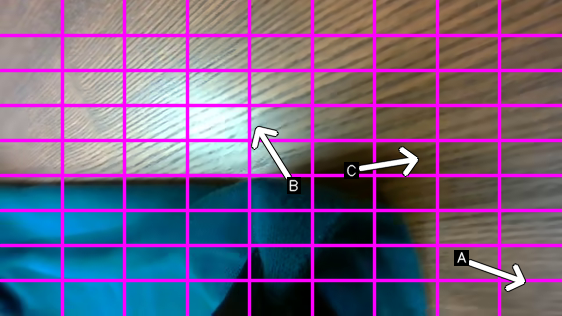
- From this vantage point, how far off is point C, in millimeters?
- Roughly 88 mm.
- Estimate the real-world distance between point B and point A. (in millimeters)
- The distance is about 98 mm.
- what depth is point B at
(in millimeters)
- 114 mm from the camera.
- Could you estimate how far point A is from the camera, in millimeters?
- It's about 83 mm away.
